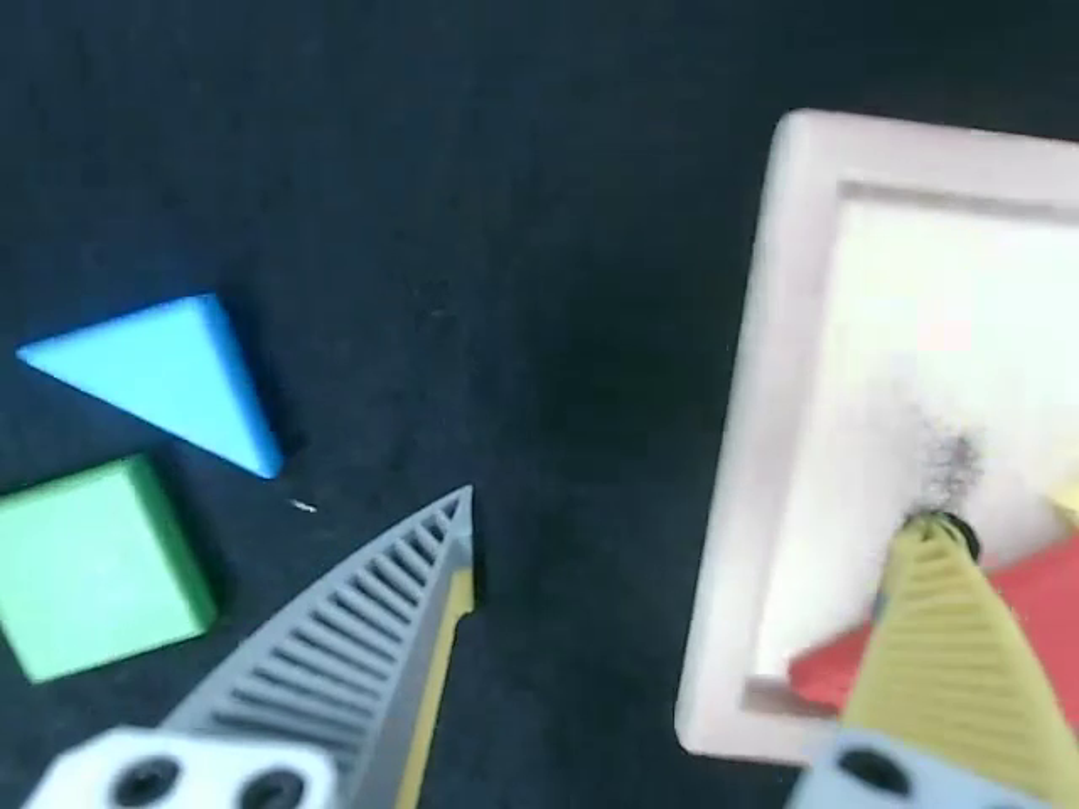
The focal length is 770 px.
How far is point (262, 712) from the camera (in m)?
0.082
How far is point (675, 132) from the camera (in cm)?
13.1
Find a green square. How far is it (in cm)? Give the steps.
Position in the image: (95, 565)
Endpoints: (63, 477), (121, 658)
Size in the image = √((121 - 63)² + (658 - 477)²) = 190 px
Actual size ≈ 3.6 cm
Distance = focal length × actual size / size in the image = 770 × 3.6 / 190 = 14.6 cm
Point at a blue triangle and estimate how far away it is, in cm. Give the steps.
Position in the image: (159, 380)
Endpoints: (144, 420), (205, 294)
Size in the image = √((205 - 144)² + (420 - 294)²) = 140 px
Actual size ≈ 2.5 cm
Distance = focal length × actual size / size in the image = 770 × 2.5 / 140 = 13.8 cm
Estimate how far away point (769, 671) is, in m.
0.150
